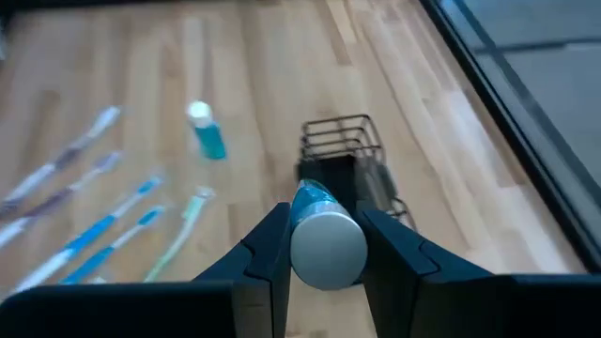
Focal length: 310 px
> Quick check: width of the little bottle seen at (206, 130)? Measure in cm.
roughly 2.8 centimetres
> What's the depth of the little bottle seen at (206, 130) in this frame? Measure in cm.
34.7 centimetres.
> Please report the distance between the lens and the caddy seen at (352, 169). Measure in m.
Roughly 0.382 metres from the viewpoint.
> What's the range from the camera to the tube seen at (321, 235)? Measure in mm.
83 millimetres from the camera.
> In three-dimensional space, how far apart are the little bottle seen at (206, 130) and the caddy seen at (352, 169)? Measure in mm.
Around 182 millimetres.
